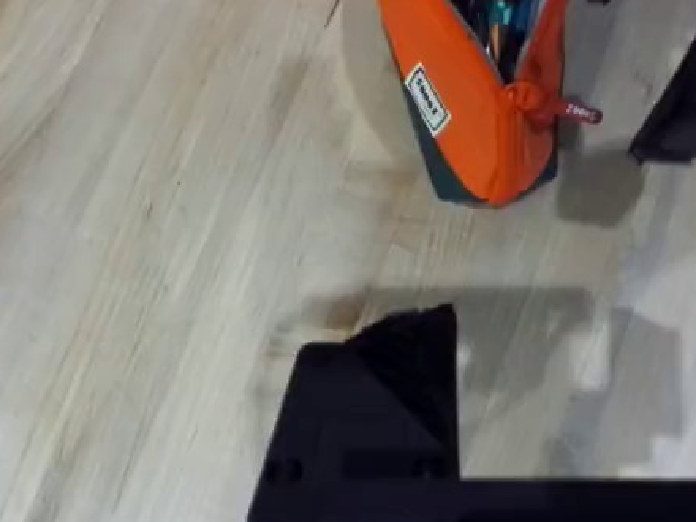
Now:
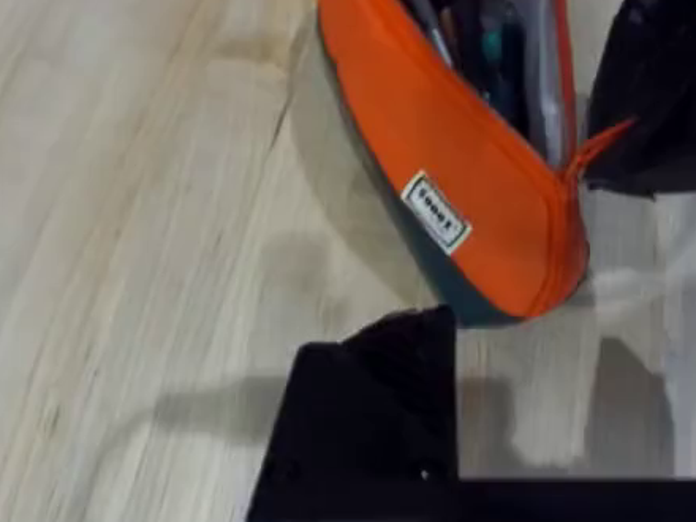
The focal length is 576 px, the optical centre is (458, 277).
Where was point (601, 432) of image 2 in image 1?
[553, 299]
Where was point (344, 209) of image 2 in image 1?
[375, 85]
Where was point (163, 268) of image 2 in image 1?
[232, 114]
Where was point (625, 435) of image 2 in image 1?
[573, 306]
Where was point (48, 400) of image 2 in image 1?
[144, 199]
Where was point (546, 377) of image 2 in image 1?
[516, 248]
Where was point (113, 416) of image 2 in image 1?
[185, 218]
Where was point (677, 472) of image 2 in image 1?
[611, 343]
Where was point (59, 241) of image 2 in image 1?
[161, 83]
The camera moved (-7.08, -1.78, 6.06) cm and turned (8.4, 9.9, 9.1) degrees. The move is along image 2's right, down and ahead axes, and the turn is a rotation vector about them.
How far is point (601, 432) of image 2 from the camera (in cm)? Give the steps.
In image 1: (553, 299)
Lens distortion: small
With the camera's turn undone = (553, 299) rotated by (-8.4, -9.9, -9.1) degrees = (463, 376)
Shift in x = 463 − 601 = -138 px
Pixels from centre = 463 − 458 = 5 px
Depth = (focal length × move right − pixels from centre × move ahead) ÷ shift = (576 × (-7.08) − 5 × 6.06) ÷ (-138) = (-4078.08 − 30.3) ÷ (-138) = -4108.38 ÷ (-138) = 29.8 cm
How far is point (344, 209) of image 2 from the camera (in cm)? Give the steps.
In image 1: (375, 85)
Lens distortion: small
With the camera's turn undone = (375, 85) rotated by (-8.4, -9.9, -9.1) degrees = (251, 192)
Shift in x = 251 − 344 = -93 px
Pixels from centre = 251 − 458 = -207 px
Depth = (focal length × move right − pixels from centre × move ahead) ÷ shift = (576 × (-7.08) − (-207) × 6.06) ÷ (-93) = (-4078.08 − (-1254.42)) ÷ (-93) = -2823.66 ÷ (-93) = 30.4 cm
